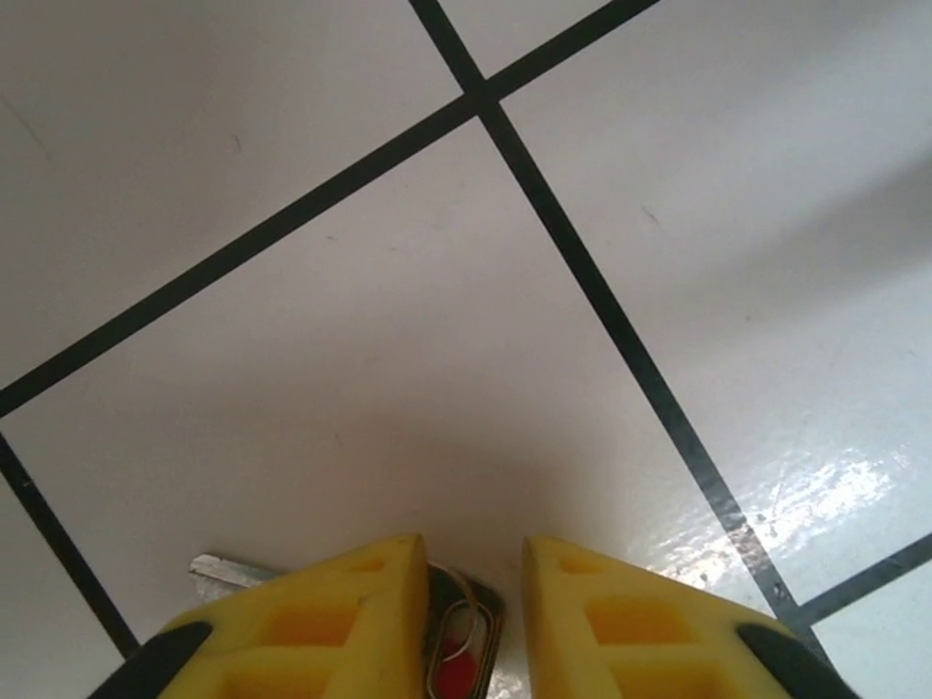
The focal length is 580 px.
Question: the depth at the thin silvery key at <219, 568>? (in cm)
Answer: 9.8cm

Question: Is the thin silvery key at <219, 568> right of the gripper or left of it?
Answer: Left

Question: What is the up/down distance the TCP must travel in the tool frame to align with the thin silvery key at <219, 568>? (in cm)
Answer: Down 0.4cm

